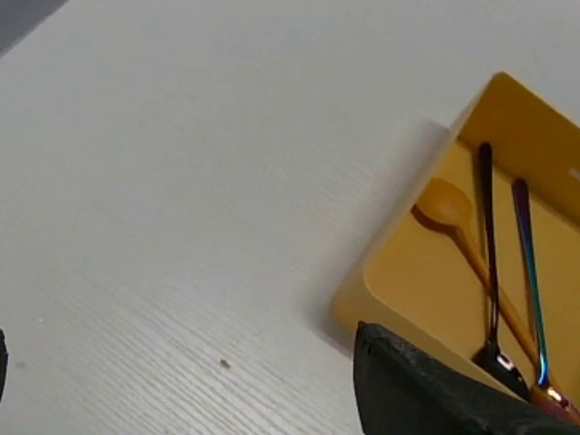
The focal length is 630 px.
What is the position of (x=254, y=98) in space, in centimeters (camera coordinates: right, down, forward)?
(-2.7, -8.7, 47.1)

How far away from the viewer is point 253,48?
0.491m

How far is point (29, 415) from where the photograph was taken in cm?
32.8

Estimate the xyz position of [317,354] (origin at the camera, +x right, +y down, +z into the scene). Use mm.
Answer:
(17, 86, 395)

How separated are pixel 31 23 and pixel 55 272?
0.676ft

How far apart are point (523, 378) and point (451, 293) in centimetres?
7.1

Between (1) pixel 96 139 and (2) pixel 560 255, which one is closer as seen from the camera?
(1) pixel 96 139

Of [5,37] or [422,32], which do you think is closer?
[5,37]

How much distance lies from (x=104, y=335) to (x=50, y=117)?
6.23 inches

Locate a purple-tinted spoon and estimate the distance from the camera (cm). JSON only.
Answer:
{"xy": [524, 227], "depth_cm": 48.3}

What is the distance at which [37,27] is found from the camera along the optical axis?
0.445 m

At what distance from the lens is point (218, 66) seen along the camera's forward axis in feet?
1.558

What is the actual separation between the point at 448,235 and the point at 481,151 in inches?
3.05

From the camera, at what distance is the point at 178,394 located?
358mm

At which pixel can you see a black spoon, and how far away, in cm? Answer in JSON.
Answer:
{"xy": [491, 263], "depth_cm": 45.9}

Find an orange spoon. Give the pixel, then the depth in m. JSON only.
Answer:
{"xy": [452, 215], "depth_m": 0.464}

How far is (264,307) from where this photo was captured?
39.9 centimetres

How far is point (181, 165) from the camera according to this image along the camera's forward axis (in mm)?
428

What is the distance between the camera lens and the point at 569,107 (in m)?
0.558
